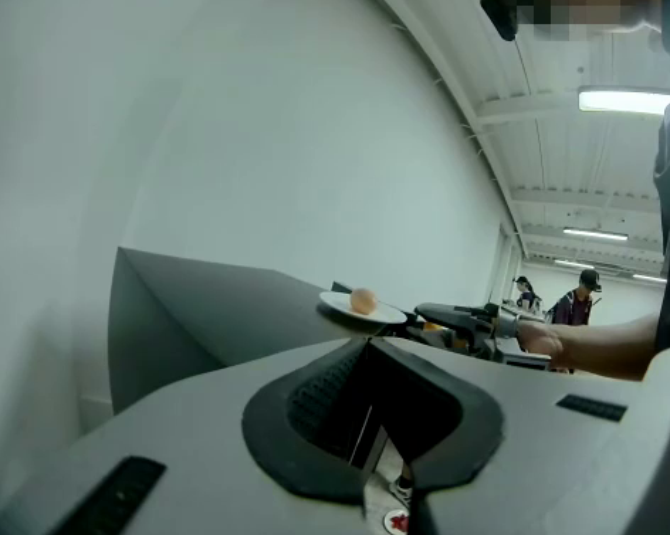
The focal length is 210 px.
**Question:** In terms of distance to the camera, which is greater: pixel column 449, row 254 or pixel column 530, row 273?
[A] pixel column 530, row 273
[B] pixel column 449, row 254
**Answer:** [A] pixel column 530, row 273

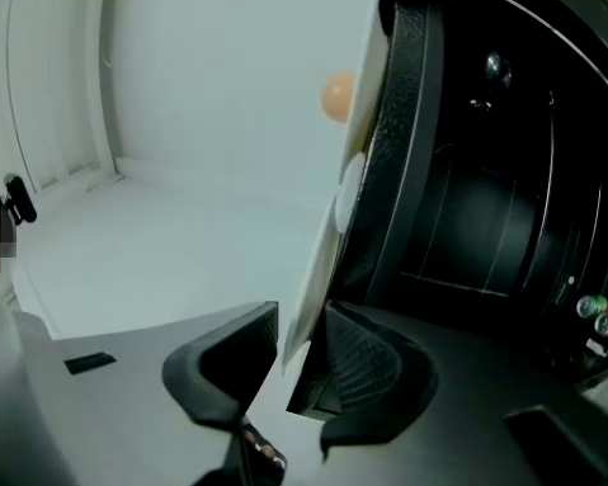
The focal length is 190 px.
**Question:** In terms of distance to the camera, which is greater: pixel column 434, row 222 or pixel column 173, row 150?
[A] pixel column 434, row 222
[B] pixel column 173, row 150
**Answer:** [B] pixel column 173, row 150

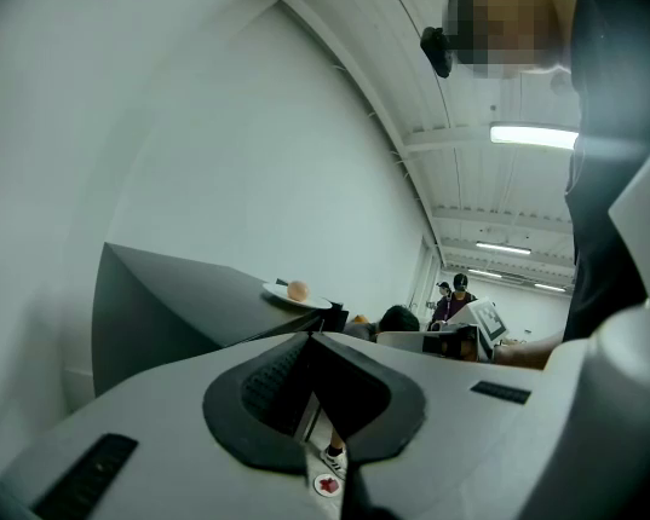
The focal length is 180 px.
**Question:** In terms of distance to the camera, which is greater: pixel column 303, row 243 or pixel column 251, row 122?
[A] pixel column 303, row 243
[B] pixel column 251, row 122
**Answer:** [A] pixel column 303, row 243

